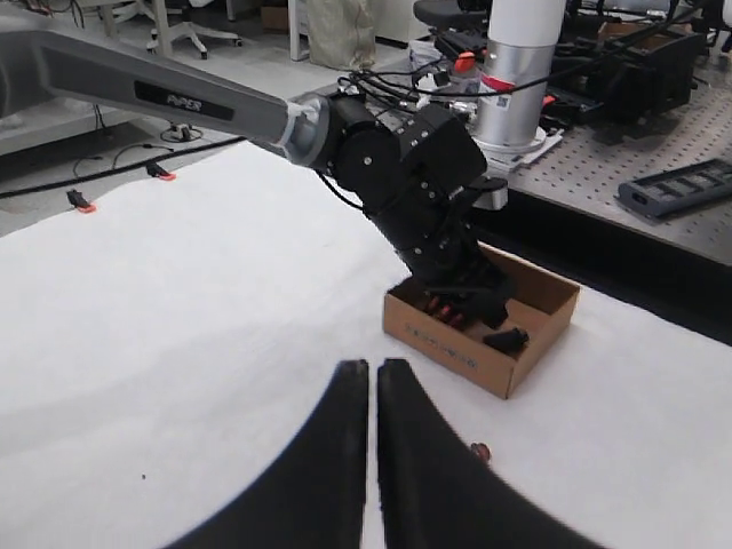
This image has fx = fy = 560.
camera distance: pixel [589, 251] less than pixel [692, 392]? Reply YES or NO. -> NO
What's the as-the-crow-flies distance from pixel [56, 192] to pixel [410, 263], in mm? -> 2115 mm
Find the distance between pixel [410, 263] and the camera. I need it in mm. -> 521 mm
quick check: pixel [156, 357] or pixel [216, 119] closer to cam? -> pixel [216, 119]
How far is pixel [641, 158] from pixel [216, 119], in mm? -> 643 mm
